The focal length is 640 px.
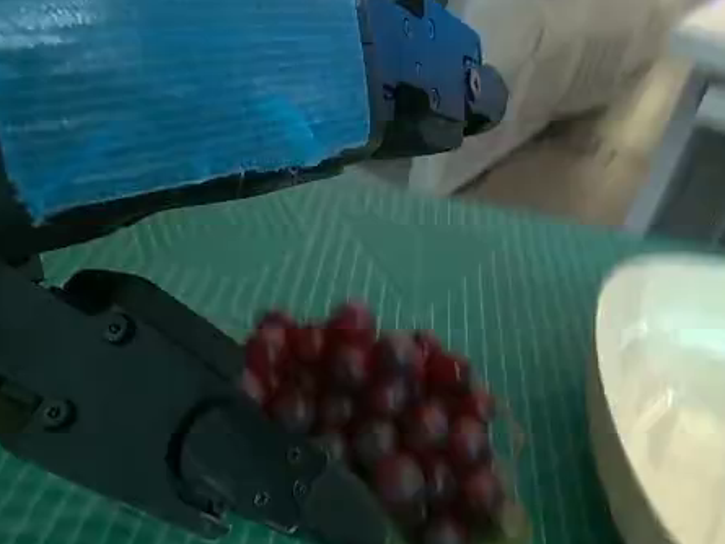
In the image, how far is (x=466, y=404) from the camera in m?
0.237

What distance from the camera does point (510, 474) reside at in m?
0.274

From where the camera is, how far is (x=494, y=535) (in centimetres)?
22.3

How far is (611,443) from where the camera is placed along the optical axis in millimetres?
228

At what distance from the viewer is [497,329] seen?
1.203 feet

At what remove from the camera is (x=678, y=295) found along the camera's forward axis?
0.334 m

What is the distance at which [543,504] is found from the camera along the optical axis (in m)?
0.265

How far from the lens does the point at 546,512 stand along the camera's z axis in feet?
0.858

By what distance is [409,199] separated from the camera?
1.600 ft
